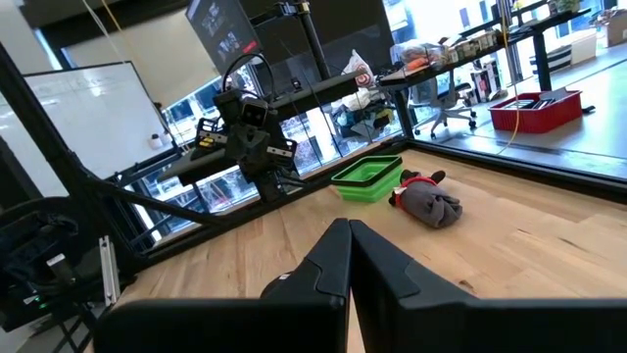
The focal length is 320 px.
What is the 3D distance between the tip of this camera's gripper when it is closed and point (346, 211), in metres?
0.49

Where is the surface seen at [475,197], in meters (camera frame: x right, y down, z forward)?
(0.233, 0.030, 0.470)

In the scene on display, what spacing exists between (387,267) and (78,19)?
3.83m

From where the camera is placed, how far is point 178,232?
0.84 m

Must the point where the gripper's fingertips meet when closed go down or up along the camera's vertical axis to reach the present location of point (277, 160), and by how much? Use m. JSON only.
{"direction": "up", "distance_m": 0.052}

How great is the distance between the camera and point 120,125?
2692 millimetres

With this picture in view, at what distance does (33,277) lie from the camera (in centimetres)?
70.9

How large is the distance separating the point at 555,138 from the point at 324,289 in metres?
2.84

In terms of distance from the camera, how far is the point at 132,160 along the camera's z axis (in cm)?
273.5

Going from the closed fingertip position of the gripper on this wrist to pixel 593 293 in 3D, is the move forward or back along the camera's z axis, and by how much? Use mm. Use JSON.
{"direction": "forward", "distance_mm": 156}

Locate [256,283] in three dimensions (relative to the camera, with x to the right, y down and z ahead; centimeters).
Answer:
(-9.8, 16.5, 48.8)

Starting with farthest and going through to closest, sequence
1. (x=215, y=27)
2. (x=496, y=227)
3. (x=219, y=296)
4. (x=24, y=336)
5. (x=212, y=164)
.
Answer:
(x=24, y=336) > (x=215, y=27) > (x=212, y=164) > (x=219, y=296) > (x=496, y=227)

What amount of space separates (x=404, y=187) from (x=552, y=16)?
2.80m

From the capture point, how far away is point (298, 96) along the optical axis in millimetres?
1038

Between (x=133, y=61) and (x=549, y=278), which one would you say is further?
(x=133, y=61)

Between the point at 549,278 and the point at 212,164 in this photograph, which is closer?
the point at 549,278

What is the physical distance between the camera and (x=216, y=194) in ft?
8.43

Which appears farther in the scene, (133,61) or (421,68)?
(133,61)

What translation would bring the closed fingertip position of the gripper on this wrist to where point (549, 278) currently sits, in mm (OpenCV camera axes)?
(205, 77, 185)

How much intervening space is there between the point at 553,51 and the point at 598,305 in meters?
4.78

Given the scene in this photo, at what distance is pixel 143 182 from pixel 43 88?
104.1 cm

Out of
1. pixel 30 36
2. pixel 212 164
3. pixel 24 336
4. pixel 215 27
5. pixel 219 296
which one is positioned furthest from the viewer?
pixel 30 36

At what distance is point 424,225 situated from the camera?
0.46 m

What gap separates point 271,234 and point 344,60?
3130 mm

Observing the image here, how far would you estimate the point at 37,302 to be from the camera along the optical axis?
0.70 metres

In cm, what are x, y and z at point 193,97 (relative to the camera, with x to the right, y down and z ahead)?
(-128.5, -81.0, 320.0)

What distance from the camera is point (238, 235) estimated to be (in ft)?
2.28
